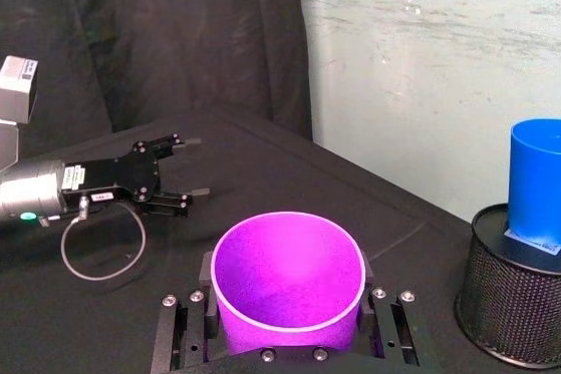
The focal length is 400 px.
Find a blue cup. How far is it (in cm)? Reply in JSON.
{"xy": [542, 181], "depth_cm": 27.0}
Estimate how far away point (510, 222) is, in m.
0.311
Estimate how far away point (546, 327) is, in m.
0.286
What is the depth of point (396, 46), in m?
0.823
